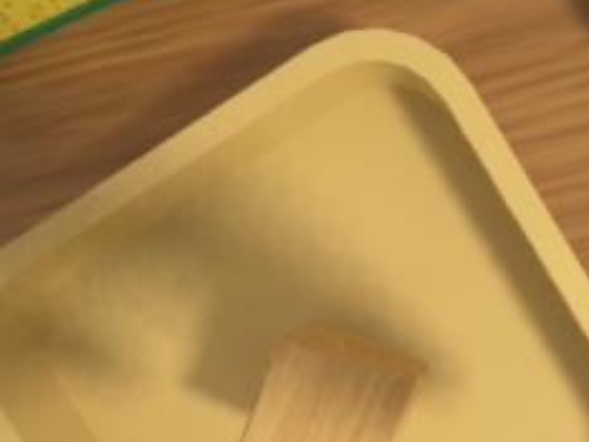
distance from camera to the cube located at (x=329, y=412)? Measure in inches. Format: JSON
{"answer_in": 6.9}
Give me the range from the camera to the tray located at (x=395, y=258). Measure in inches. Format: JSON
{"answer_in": 8.2}
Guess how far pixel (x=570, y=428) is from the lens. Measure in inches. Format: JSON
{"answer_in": 7.4}
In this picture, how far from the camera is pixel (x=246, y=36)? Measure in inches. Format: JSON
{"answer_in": 9.0}
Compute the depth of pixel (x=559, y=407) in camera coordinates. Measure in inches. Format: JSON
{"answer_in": 7.4}
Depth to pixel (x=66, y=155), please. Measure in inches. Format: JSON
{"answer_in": 9.7}
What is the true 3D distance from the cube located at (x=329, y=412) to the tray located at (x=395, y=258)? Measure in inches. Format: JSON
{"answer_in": 2.2}
